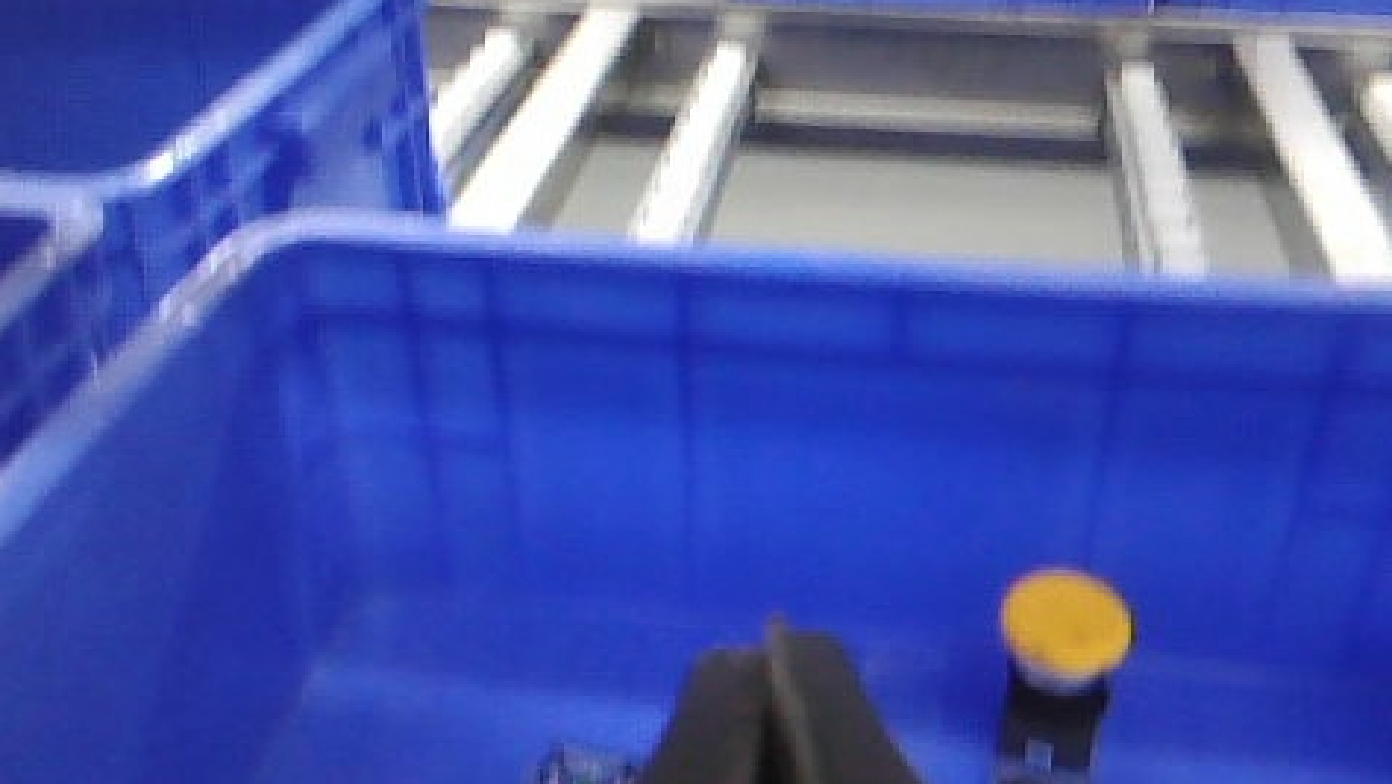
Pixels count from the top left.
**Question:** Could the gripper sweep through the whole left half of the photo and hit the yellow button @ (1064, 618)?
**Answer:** no

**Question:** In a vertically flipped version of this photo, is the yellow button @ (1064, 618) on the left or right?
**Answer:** right

